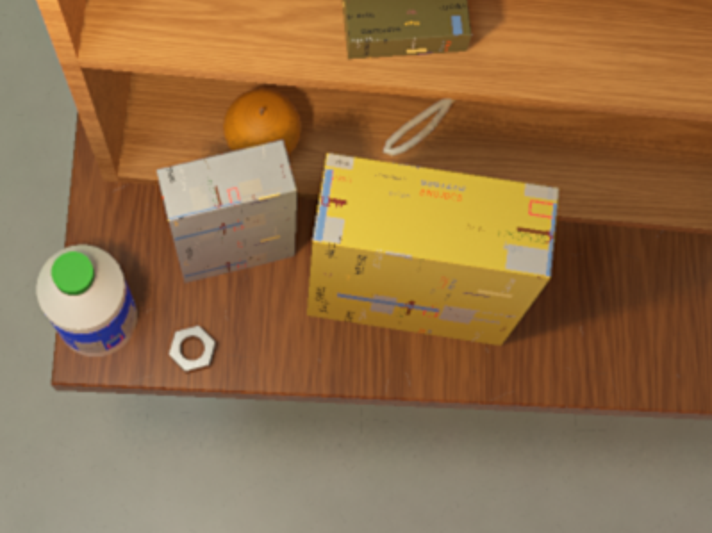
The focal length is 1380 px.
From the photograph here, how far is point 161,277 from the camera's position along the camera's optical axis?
3.705 feet

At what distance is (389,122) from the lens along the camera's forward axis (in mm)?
1162

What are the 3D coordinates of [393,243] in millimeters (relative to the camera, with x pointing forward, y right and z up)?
(924, 25, 16)

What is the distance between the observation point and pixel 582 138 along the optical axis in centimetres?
116.8

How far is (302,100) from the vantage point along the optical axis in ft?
3.82

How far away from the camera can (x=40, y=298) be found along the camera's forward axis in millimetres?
1014

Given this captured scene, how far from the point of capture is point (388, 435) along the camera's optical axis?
6.496 feet

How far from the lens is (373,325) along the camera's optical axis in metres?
1.13

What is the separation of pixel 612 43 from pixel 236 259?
35.0 centimetres

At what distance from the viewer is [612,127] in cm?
117.2

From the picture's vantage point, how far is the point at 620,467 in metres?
1.99

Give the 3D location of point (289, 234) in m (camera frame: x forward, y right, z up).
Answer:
(1.075, -0.051, 0.025)

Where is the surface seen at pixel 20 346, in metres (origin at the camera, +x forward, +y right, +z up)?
(1.984, -0.486, -0.117)
